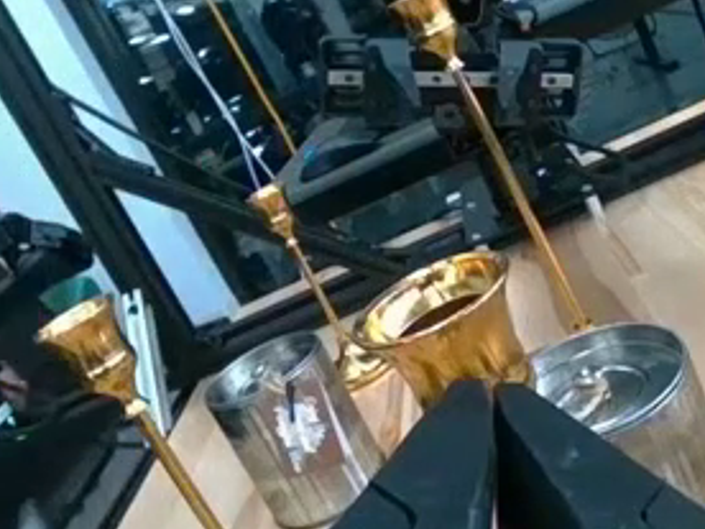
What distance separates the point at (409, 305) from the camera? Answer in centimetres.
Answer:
approximately 16.2 centimetres
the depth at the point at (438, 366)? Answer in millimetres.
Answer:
approximately 146 millimetres
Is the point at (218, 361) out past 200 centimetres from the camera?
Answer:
no
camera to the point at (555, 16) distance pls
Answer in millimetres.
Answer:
approximately 938 millimetres
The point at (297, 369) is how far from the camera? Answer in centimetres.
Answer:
approximately 46.6 centimetres
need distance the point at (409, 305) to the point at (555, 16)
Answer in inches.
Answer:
approximately 33.8 inches
